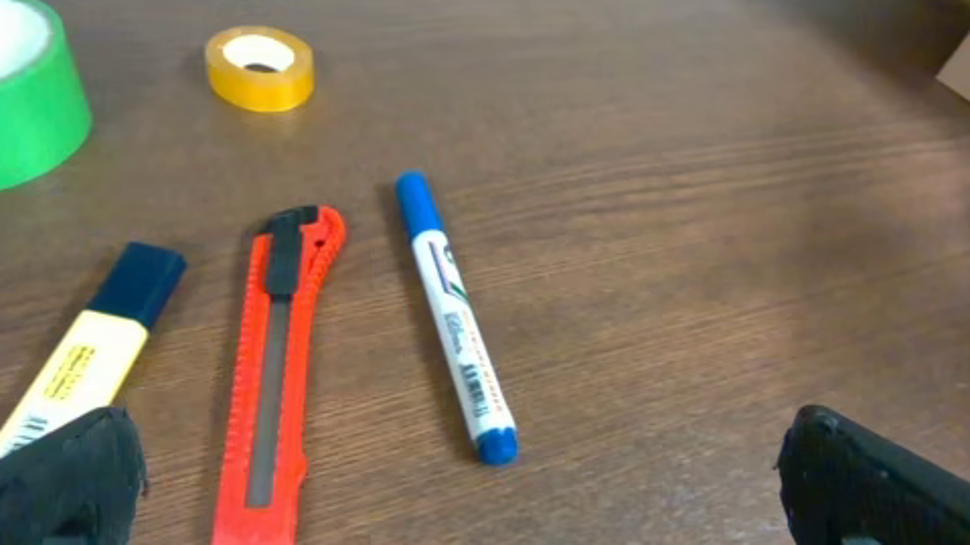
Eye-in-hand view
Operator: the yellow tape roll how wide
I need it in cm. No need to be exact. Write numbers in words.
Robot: five centimetres
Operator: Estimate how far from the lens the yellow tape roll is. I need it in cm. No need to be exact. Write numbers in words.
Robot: thirty-six centimetres
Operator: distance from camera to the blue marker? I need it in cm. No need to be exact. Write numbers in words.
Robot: twenty-three centimetres
